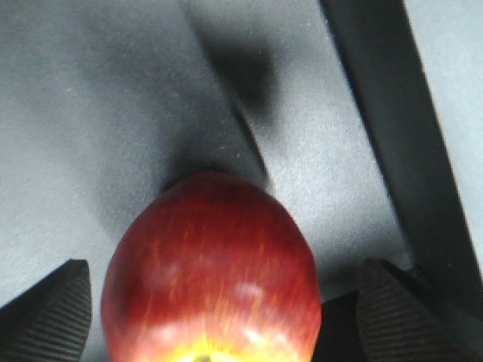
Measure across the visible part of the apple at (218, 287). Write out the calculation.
Physical span ≈ 6.5 cm
Edge pixels: (104, 287), (317, 287)
Span in the image = 317 − 104 = 213 px
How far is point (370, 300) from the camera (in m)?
0.115
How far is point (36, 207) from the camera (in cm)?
19.3
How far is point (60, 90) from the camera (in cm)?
17.1
